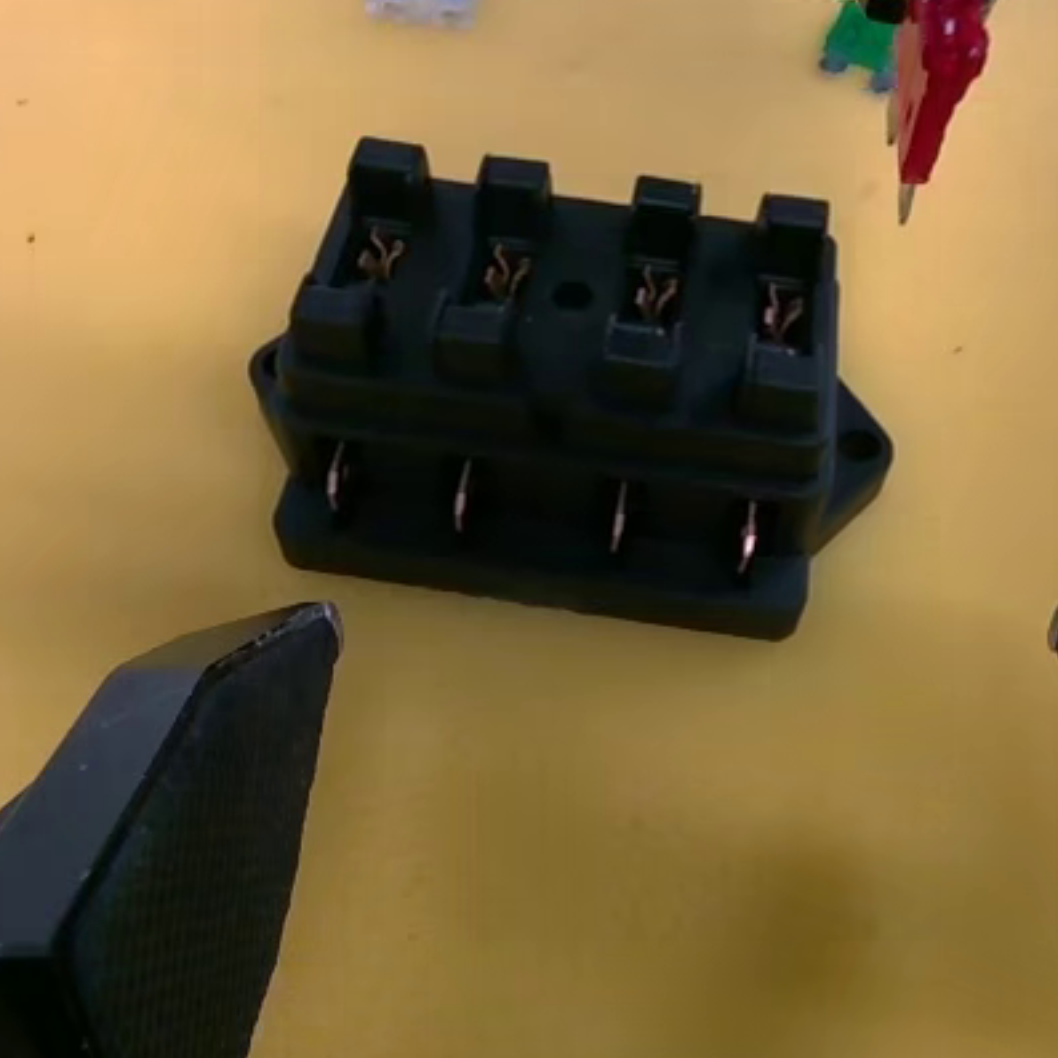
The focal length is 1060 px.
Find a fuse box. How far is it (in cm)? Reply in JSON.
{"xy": [568, 427], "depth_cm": 12.2}
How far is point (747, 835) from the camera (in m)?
0.12
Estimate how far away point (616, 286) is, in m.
0.13
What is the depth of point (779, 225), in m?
0.13
